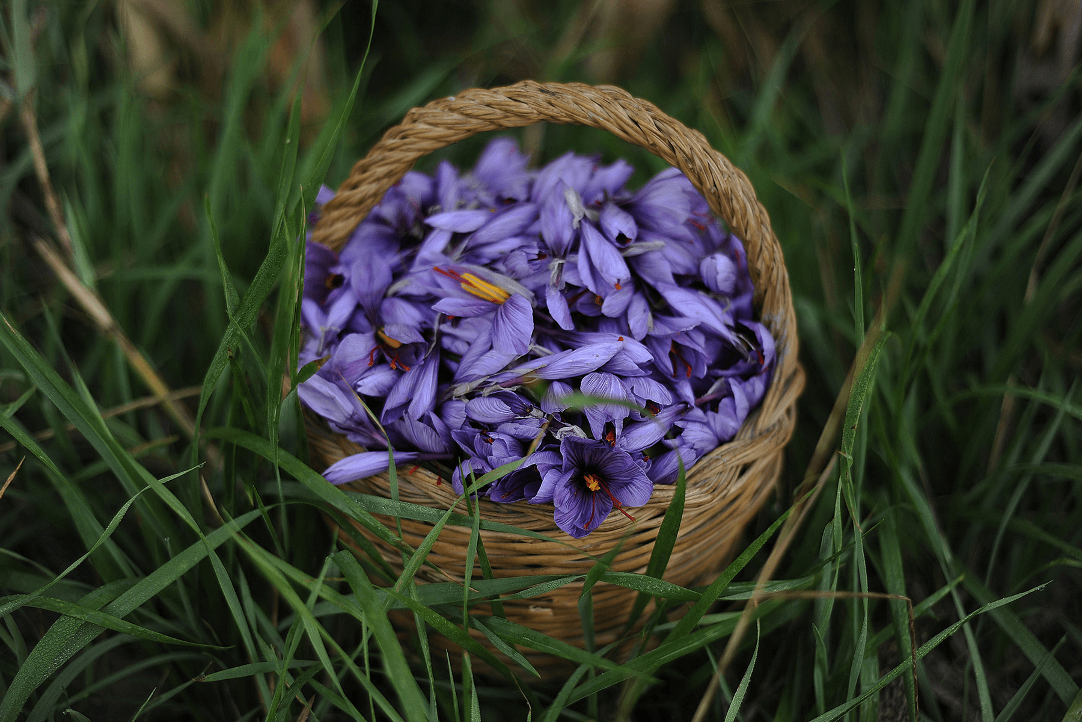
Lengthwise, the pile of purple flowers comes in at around 19.8 centimetres.
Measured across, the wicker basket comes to 20.3 centimetres.
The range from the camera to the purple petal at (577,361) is 29.2 centimetres.
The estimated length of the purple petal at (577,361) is 3.6 centimetres.
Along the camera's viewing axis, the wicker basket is 30.1 centimetres out.
